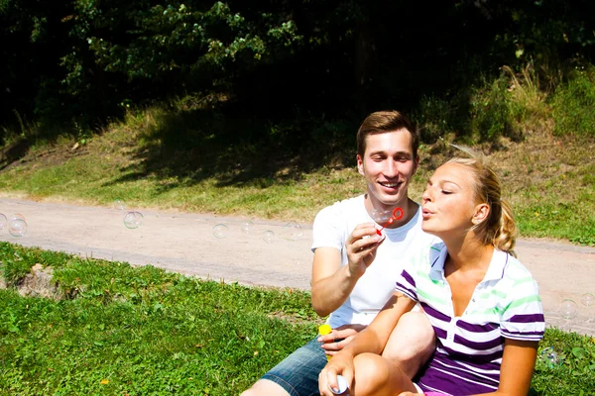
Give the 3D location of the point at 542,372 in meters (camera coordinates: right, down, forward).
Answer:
(1.44, 1.03, 3.59)

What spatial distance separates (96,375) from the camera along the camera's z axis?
12.6 feet

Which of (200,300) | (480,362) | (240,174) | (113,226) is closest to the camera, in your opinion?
(480,362)

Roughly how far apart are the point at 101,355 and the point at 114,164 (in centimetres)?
1120

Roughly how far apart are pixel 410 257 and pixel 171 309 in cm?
256

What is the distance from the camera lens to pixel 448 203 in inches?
97.8

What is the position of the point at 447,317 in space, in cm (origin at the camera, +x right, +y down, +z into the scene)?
(62, 49, 252)

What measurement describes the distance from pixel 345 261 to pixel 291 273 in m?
3.00

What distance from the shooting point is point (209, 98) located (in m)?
16.5

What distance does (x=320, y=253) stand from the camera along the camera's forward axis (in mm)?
2871

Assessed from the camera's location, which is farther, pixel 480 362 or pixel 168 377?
pixel 168 377

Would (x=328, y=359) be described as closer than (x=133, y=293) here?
Yes

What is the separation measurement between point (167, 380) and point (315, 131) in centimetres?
902

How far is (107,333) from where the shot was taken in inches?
174

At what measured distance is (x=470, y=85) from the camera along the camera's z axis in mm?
11375

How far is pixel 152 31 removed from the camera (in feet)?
38.7

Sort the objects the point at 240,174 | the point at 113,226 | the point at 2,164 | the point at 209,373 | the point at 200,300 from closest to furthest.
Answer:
the point at 209,373 → the point at 200,300 → the point at 113,226 → the point at 240,174 → the point at 2,164

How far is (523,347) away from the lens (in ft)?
7.52

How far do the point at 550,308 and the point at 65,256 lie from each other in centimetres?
456

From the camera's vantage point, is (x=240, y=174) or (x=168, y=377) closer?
(x=168, y=377)

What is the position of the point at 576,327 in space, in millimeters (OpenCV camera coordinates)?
(1984, 920, 4348)

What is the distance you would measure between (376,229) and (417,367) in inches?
26.5

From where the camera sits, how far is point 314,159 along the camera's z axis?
11523 mm
